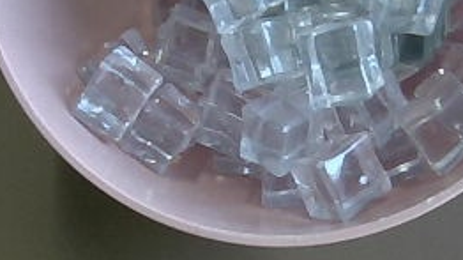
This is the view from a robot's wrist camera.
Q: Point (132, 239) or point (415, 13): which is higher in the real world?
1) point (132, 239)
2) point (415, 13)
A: 2
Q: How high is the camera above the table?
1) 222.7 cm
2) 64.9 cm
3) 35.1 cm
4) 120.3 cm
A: 3
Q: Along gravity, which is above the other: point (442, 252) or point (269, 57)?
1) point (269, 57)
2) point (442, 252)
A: 1
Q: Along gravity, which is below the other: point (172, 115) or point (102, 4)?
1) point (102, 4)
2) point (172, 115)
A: 1
